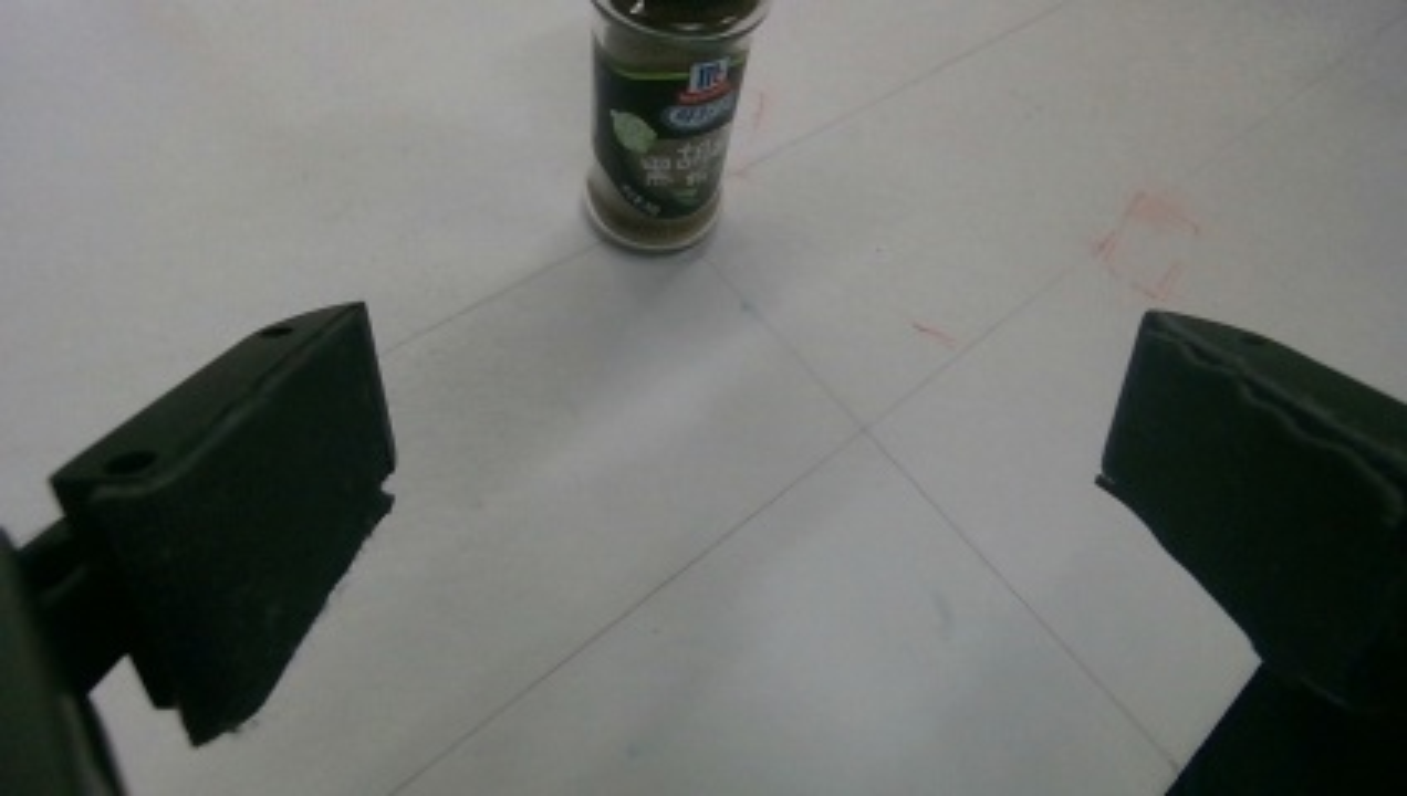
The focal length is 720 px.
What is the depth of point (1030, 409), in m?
0.207
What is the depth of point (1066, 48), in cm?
29.3
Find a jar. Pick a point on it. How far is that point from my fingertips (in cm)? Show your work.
Where the fingertips would meet: at (735, 367), depth ≈ 10.8 cm
Jar: at (668, 127), depth ≈ 17.1 cm
Forward = object depth - fingertip depth = 17.1 - 10.8 = 6.3 cm
Right of the fingertips ≈ -1.3 cm
Down from the fingertips ≈ -6.0 cm
Straight-line distance = sqrt(forward^2 + right^2 + down^2) = sqrt(6.3^2 + (-1.3)^2 + (-6.0)^2) = 8.8 cm
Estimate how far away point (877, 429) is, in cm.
19.7
